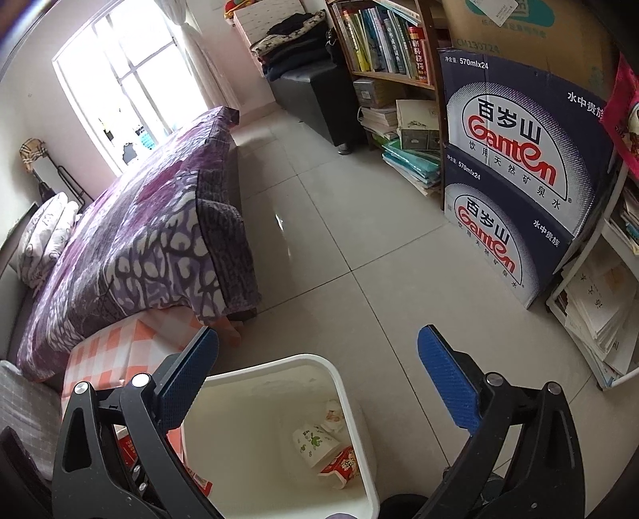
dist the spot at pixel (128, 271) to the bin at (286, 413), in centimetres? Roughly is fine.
In the real scene, the spot at pixel (128, 271) and the bin at (286, 413) are separated by 42 centimetres, point to point.
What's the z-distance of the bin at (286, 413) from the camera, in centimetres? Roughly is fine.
In camera coordinates, the bin at (286, 413) has a depth of 39 centimetres.
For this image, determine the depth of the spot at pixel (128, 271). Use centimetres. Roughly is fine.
Along the camera's viewing axis, the spot at pixel (128, 271) is 40 centimetres out.
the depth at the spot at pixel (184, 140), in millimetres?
Looking through the camera, the spot at pixel (184, 140) is about 838 millimetres away.
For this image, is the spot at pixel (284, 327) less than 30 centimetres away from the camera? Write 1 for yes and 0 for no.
0
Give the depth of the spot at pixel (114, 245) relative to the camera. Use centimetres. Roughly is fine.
The z-distance from the camera to the spot at pixel (114, 245) is 45 centimetres.
